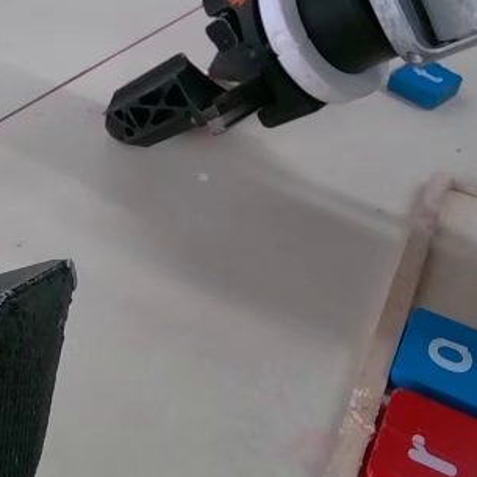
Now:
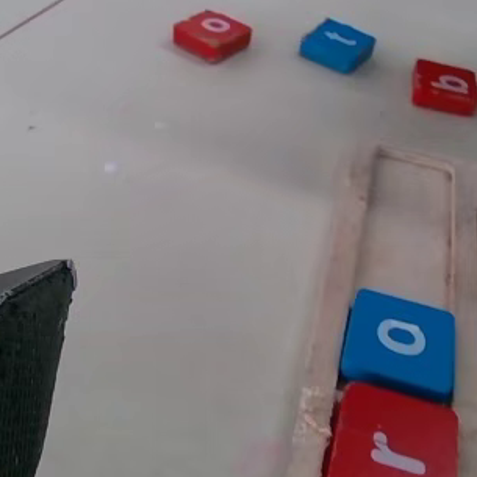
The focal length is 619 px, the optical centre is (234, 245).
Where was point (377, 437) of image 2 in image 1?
[416, 438]
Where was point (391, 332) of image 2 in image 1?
[441, 349]
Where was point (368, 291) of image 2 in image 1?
[424, 311]
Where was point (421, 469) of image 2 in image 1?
[452, 472]
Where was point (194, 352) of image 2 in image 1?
[262, 346]
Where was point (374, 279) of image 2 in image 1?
[432, 301]
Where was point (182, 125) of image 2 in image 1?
[270, 146]
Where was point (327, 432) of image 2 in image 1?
[371, 429]
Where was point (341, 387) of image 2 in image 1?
[389, 392]
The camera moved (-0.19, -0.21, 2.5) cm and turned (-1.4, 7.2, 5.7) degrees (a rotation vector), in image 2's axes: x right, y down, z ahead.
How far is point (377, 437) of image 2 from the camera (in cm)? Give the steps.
Match in image 1: (416, 438)
Lens distortion: small
With the camera's turn undone = (416, 438) rotated by (1.4, -7.2, -5.7) degrees = (350, 402)
Parallax in y = 402 − 437 = -35 px
Pixels from centre = 402 − 245 = 157 px
Depth = (focal length × move down − pixels from centre × move ahead) / parallax = (619 × (-0.21) − 157 × 2.5) / (-35) = (-129.99 − 392.5) / (-35) = -522.49 / (-35) = 14.9 cm
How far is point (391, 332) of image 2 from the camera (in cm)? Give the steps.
Match in image 1: (441, 349)
Lens distortion: small
With the camera's turn undone = (441, 349) rotated by (1.4, -7.2, -5.7) degrees = (365, 314)
Parallax in x = 365 − 391 = -26 px
Pixels from centre = 365 − 234 = 131 px
Depth = (focal length × move right − pixels from centre × move ahead) / parallax = (619 × (-0.19) − 131 × 2.5) / (-26) = (-117.61 − 327.5) / (-26) = -445.11 / (-26) = 17.1 cm
